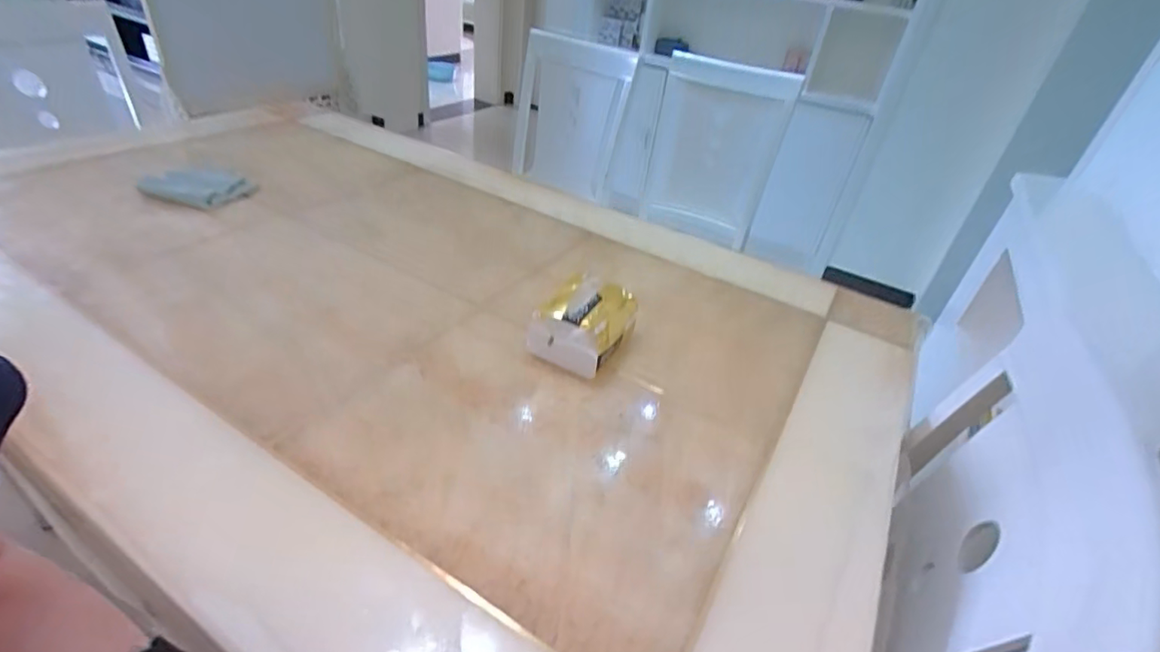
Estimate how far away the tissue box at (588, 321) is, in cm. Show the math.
Opposite edges: (613, 282), (549, 363)
Actual size ≈ 12.6 cm
Size in pixels = √((613 - 549)² + (363 - 282)²) = 103 px
Focal length ≈ 550 px
Depth = focal length · actual size / size in pixels = 550 · 12.6 / 103 = 67.3 cm
